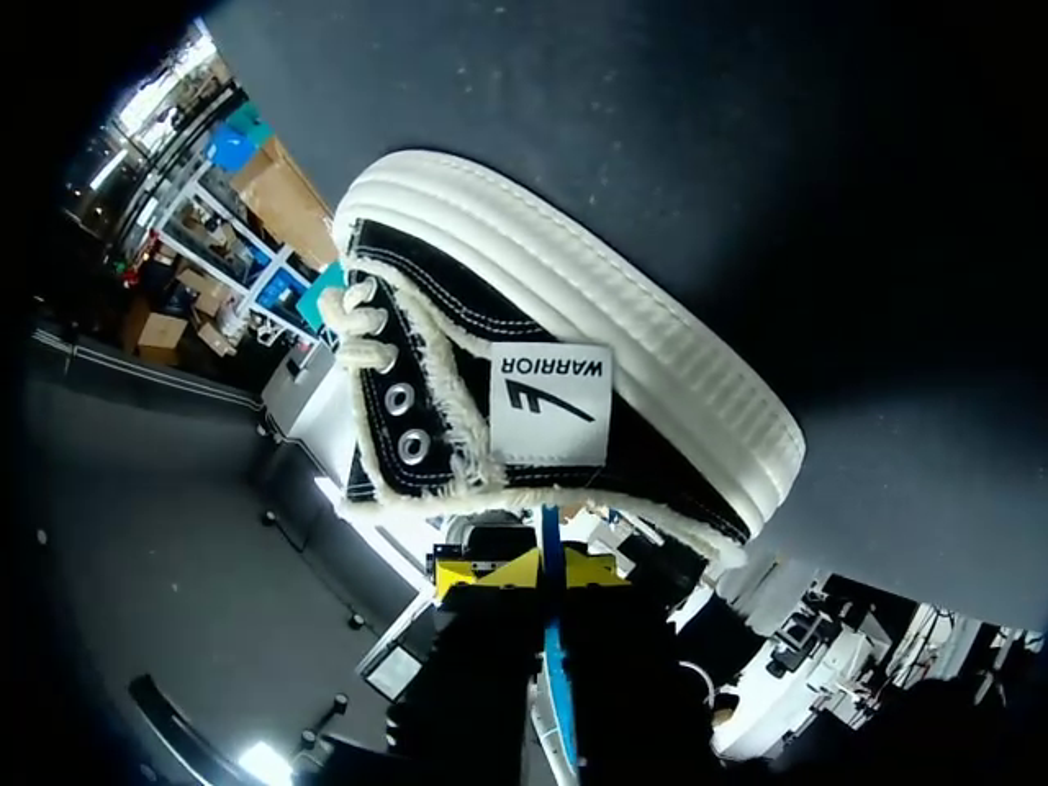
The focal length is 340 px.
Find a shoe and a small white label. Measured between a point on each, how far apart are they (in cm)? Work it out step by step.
Shoe: pixel (467, 269), depth: about 10.2 cm
Small white label: pixel (551, 388), depth: about 9.7 cm
Difference in the image plane: about 4.8 cm
Depth difference = 10.2 - 9.7 = 0.5 cm
Straight-line distance = sqrt(difference in the image plane^2 + depth difference^2) = sqrt(4.8^2 + 0.5^2) = 4.8 cm
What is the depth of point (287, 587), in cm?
233.1
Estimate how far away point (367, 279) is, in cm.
12.1
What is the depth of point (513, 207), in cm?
9.7
